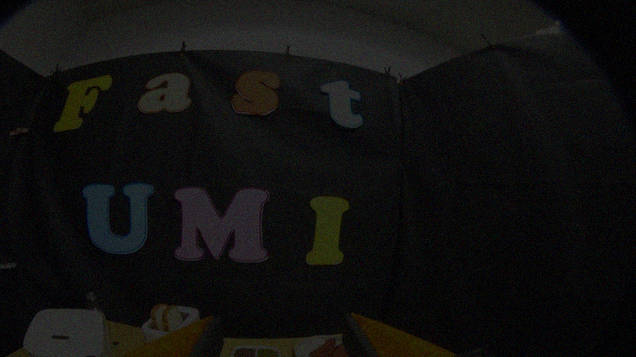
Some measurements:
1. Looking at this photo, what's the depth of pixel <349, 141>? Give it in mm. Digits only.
1111
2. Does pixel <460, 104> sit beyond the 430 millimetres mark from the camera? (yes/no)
Yes
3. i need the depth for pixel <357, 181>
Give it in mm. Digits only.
1058
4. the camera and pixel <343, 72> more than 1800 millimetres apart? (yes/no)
No
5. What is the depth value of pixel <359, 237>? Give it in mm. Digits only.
988
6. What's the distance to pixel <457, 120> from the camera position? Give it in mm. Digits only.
938
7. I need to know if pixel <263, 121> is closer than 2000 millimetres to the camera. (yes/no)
Yes
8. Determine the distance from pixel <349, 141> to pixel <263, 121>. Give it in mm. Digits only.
392
